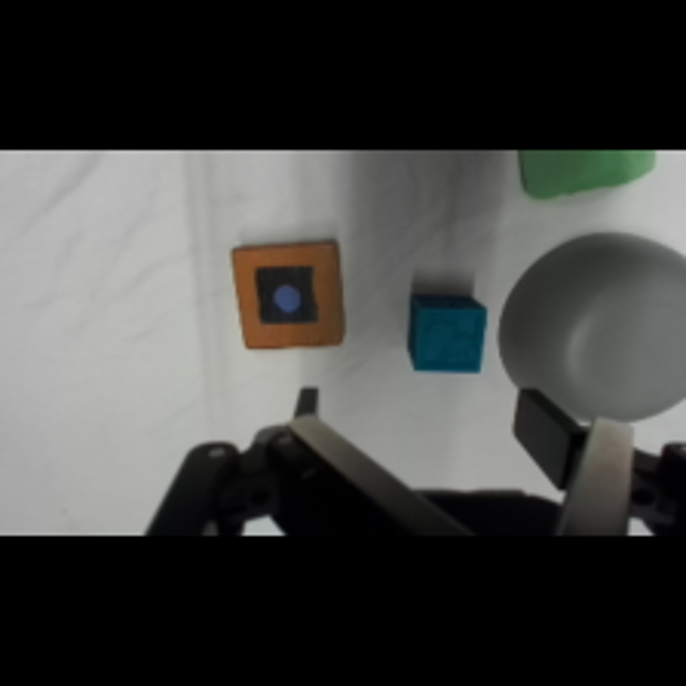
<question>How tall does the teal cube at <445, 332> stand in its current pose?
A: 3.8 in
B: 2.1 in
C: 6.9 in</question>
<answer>B: 2.1 in</answer>
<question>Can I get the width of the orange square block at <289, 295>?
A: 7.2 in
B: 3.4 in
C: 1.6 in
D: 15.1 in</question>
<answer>B: 3.4 in</answer>
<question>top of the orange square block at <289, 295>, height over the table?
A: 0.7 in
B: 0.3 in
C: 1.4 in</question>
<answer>C: 1.4 in</answer>
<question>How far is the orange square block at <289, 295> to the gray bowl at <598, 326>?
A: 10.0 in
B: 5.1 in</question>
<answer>A: 10.0 in</answer>
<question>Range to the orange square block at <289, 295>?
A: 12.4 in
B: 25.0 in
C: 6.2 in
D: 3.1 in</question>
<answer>A: 12.4 in</answer>
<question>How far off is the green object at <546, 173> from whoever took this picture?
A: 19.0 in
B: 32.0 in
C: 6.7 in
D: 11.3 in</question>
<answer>D: 11.3 in</answer>
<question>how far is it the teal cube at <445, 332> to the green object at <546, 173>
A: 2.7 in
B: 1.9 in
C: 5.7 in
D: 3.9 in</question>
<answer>C: 5.7 in</answer>
